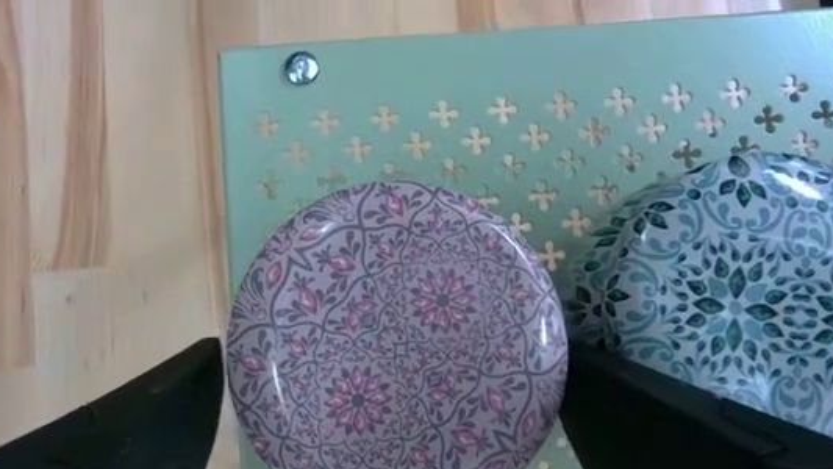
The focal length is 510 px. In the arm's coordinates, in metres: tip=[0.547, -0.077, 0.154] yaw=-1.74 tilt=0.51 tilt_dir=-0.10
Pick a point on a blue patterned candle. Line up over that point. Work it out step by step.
Blue patterned candle: pixel (729, 297)
Where the gripper would land: (398, 362)
Offset right in the picture ~ 0.057 m
Offset up in the picture ~ 0.012 m
Picture right, in the arm's axes = (cos(yaw), sin(yaw)) = (cos(-1.74), sin(-1.74)) = (-0.168, -0.986)
Picture up, in the arm's axes = (-sin(yaw), cos(yaw)) = (0.986, -0.168)
Move = offset right * picture right + offset up * picture up = 0.057 * (-0.168, -0.986) + 0.012 * (0.986, -0.168) = (0.002, -0.058) m
Target = tip + move = (0.547, -0.077) + (0.002, -0.058) = (0.549, -0.135) m
Length of the move = sqrt(0.002**2 + (-0.058)**2) = 0.058 m
Lined up before the move (within 0.02 m)? 0.058 >= 0.02, so no
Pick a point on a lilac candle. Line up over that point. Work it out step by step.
Lilac candle: pixel (397, 352)
Where the gripper would land: (398, 362)
Offset right in the picture ~ -0.001 m
Offset up in the picture ~ 0.002 m
Picture right, in the arm's axes = (cos(yaw), sin(yaw)) = (cos(-1.74), sin(-1.74)) = (-0.168, -0.986)
Picture up, in the arm's axes = (-sin(yaw), cos(yaw)) = (0.986, -0.168)
Move = offset right * picture right + offset up * picture up = -0.001 * (-0.168, -0.986) + 0.002 * (0.986, -0.168) = (0.002, 0.001) m
Target = tip + move = (0.547, -0.077) + (0.002, 0.001) = (0.549, -0.076) m
Length of the move = sqrt(0.002**2 + 0.001**2) = 0.002 m
Lined up before the move (within 0.02 m)? 0.002 < 0.02, so yes
